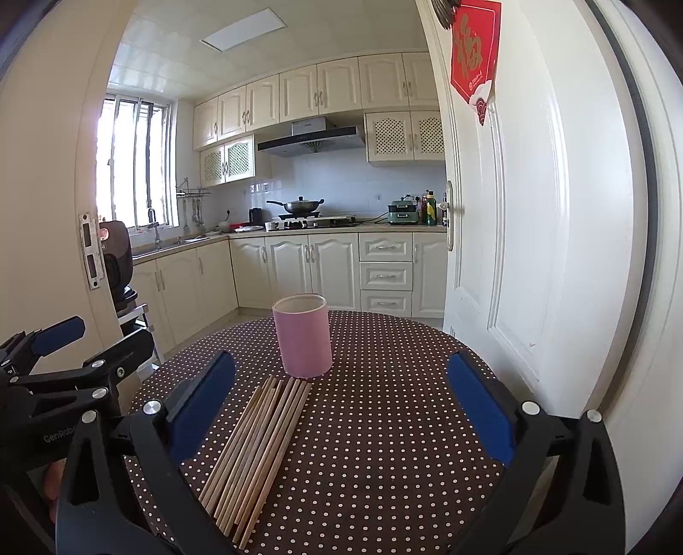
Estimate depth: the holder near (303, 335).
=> 0.35 metres
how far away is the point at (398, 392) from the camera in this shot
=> 0.33 metres
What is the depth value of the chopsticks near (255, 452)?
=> 0.22 metres
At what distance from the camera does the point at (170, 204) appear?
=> 2.10 metres
